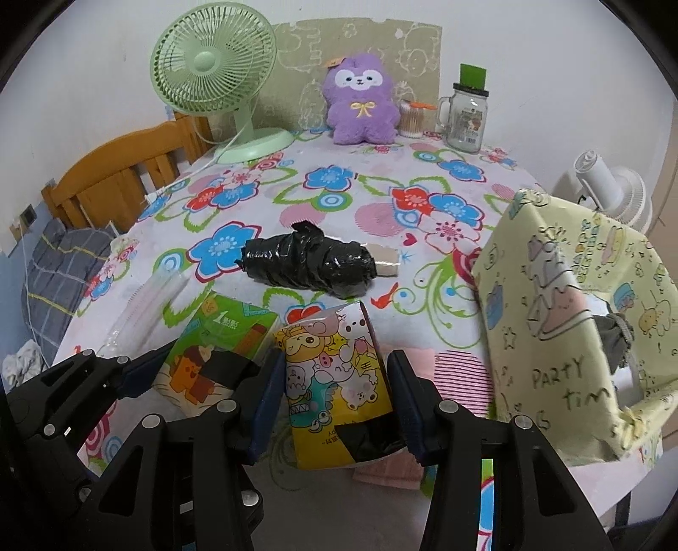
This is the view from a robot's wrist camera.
> How far away does the surface at x=363, y=111 sit from the point where this was shot?
roughly 394 mm
> Give me the range from the camera to the cartoon pack near x=339, y=382.
roughly 109 mm
> Is the surface at x=273, y=118 or the surface at x=536, y=241 the nearer one?
the surface at x=536, y=241
> Give the 3D distance separating the surface at x=337, y=299 and the cartoon pack near x=339, y=382.
roughly 105 mm
> Estimate depth: the surface at x=351, y=120.
roughly 404 mm
> Given 300 mm, is the surface at x=271, y=99 nearer the camera than that?
no
> Can you tell if the surface at x=555, y=303 is closer to the camera than the surface at x=337, y=299?
yes
